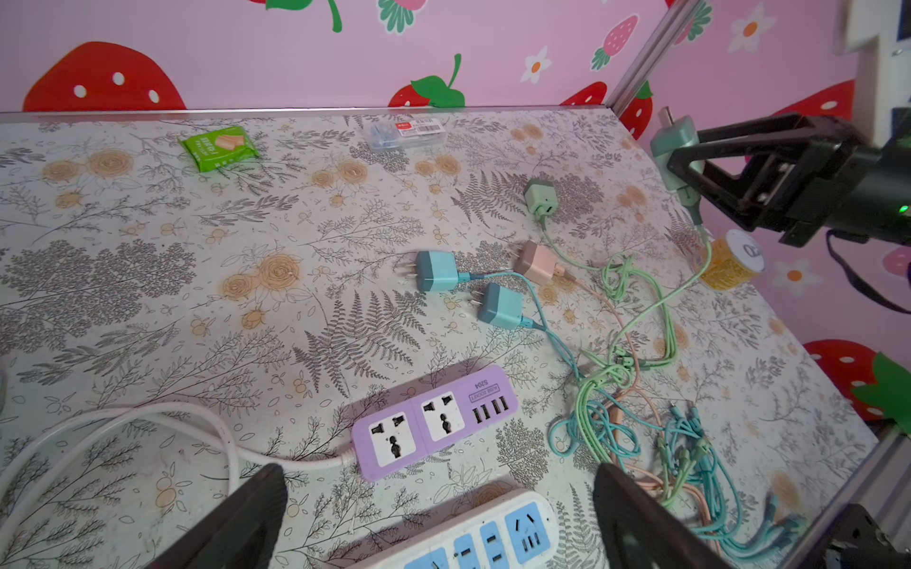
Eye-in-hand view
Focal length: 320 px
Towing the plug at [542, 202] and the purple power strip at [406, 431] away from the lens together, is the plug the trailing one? No.
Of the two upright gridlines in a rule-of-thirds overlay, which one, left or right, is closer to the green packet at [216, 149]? Left.
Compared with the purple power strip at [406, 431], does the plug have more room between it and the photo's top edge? No.
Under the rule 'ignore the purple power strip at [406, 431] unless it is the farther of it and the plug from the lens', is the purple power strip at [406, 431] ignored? Yes.
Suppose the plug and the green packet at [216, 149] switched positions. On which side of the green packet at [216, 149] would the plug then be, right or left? Left.
